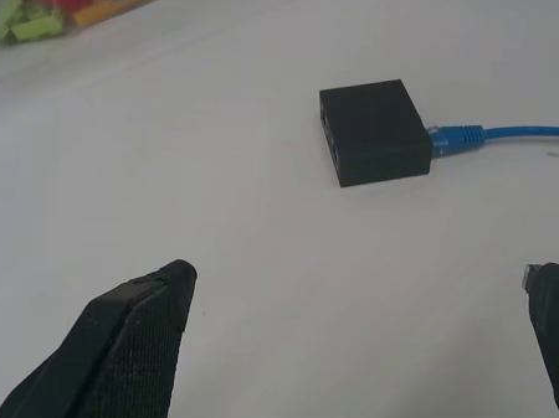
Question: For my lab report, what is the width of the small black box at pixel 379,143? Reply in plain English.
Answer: Best guess: 2 inches.

